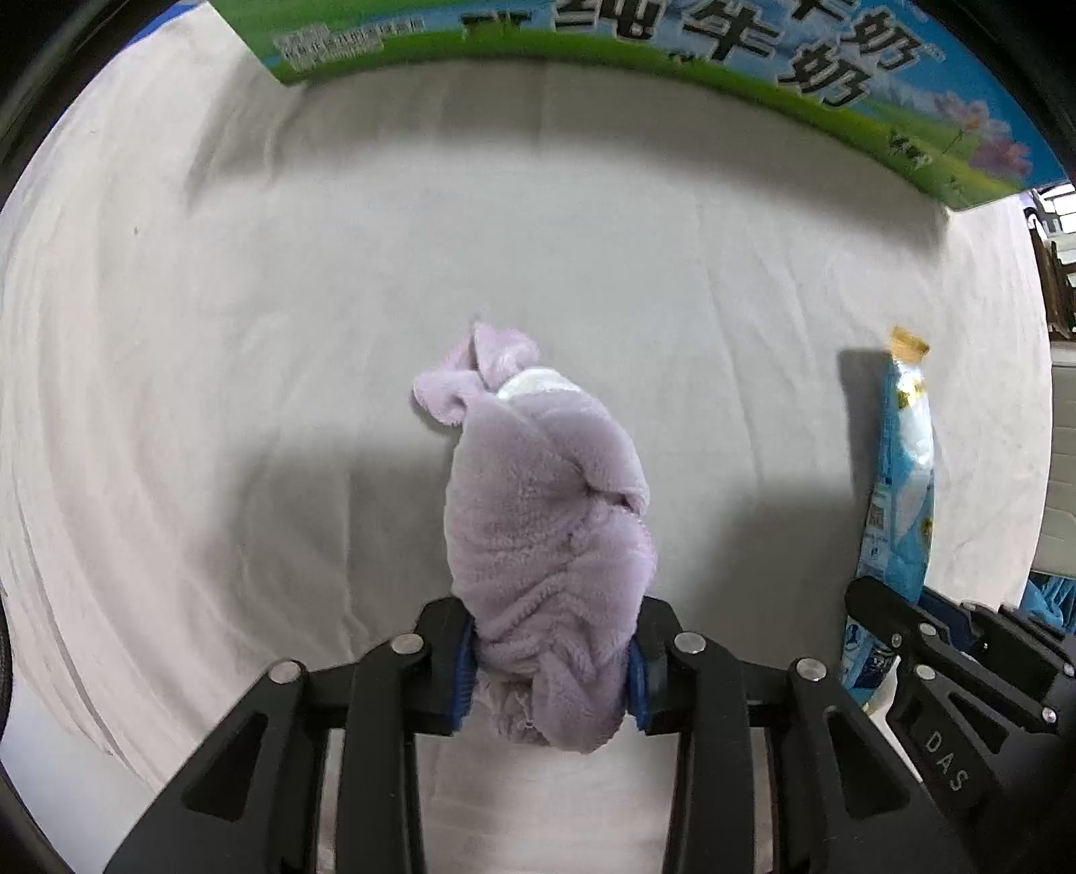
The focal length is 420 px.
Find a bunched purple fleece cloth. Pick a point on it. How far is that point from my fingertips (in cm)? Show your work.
Where the fingertips would meet: at (539, 561), depth ≈ 13.1 cm
Bunched purple fleece cloth: at (545, 510), depth ≈ 8.7 cm
Ahead = object depth − fingertip depth = 8.7 − 13.1 = -4.4 cm
Right of the fingertips ≈ 0.1 cm
Down from the fingertips ≈ -2.3 cm
Straight-line distance = √(ahead² + right² + down²) = √((-4.4)² + 0.1² + (-2.3)²) = 5.0 cm
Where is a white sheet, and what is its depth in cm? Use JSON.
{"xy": [268, 335], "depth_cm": 15.9}
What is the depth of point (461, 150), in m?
0.156
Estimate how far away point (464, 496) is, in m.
0.090
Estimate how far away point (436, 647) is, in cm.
7.7
